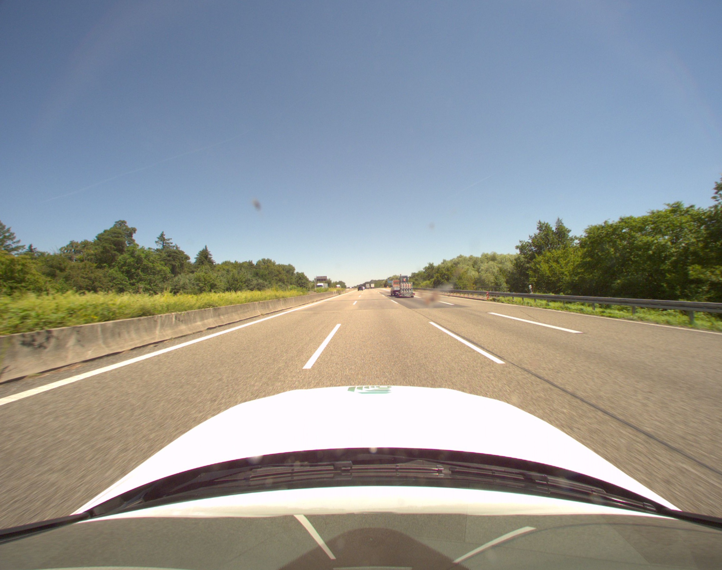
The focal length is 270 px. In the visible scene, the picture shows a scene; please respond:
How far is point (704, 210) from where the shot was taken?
1335 cm

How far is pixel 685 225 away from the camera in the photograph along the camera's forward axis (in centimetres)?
1331

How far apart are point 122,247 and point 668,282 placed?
8694 centimetres

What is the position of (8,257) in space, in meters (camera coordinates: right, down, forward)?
(-32.22, -2.29, 24.34)

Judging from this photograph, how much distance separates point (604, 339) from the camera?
23.5 ft

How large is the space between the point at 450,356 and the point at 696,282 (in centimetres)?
1550

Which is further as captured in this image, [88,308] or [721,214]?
[721,214]

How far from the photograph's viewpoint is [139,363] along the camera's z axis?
5.72 metres

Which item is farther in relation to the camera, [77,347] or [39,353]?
[77,347]

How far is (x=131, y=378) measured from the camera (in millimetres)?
4721

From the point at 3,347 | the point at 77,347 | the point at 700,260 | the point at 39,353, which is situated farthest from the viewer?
the point at 700,260

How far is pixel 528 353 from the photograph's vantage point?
5.86 m

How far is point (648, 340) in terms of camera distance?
6908 millimetres

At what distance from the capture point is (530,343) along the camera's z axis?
6801 millimetres

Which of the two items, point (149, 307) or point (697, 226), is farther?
point (697, 226)

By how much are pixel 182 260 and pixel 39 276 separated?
54628mm

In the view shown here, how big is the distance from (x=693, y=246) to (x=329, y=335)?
16.9 meters

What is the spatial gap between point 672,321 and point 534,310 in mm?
5479

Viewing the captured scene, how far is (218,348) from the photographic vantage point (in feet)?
22.8

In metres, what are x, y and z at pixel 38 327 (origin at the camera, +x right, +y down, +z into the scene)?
(-6.13, 0.81, 5.05)

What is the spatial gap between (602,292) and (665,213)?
5.69m

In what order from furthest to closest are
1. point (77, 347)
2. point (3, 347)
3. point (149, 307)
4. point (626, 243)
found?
point (626, 243), point (149, 307), point (77, 347), point (3, 347)

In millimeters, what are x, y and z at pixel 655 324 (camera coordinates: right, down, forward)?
(10001, 1406, 9338)
